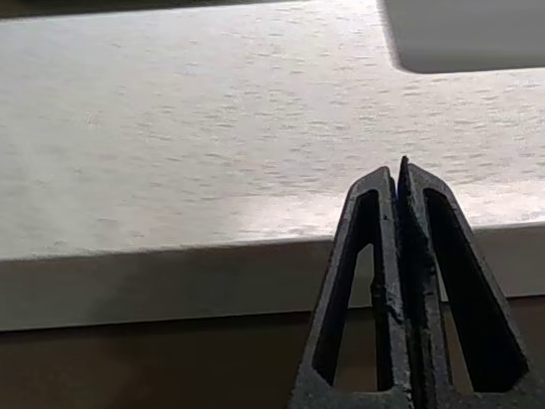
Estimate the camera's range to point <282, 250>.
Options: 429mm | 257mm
257mm
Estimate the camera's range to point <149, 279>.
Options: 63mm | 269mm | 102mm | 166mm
269mm
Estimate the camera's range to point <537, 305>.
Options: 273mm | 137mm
273mm
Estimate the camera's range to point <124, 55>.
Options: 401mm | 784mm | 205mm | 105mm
401mm
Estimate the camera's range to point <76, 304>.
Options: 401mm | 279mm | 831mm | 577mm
279mm
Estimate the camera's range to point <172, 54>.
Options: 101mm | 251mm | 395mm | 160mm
395mm
